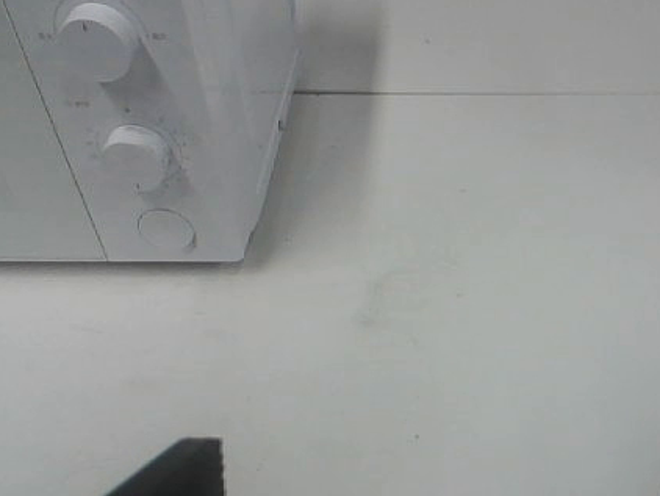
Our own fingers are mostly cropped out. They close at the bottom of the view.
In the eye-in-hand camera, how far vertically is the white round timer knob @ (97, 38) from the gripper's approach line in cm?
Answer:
4.8 cm up.
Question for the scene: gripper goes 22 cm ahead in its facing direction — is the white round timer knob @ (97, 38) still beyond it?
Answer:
yes
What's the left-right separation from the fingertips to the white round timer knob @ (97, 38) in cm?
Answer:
Estimate: 17.1 cm to the left.
